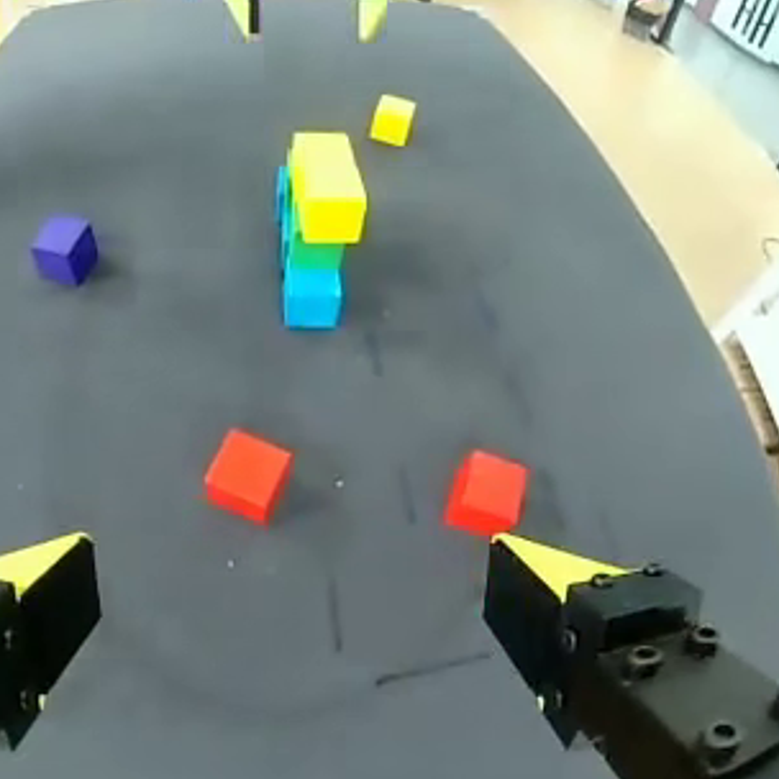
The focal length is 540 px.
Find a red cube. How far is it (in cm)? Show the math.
Position in the image: (247, 475)
Edge pixels: (213, 460), (280, 491)
Size in pixels = √((280 − 213)² + (491 − 460)²) = 74 px
True size ≈ 3.3 cm
Depth = focal length × true size ÷ size in pixels = 540 × 3.3 ÷ 74 = 24.1 cm
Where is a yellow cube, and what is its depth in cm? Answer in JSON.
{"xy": [331, 203], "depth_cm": 25.7}
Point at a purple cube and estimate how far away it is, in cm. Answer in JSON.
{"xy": [65, 249], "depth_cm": 30.1}
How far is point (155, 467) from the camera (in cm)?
26.5
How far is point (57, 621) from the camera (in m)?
0.082
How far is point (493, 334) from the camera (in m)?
0.334
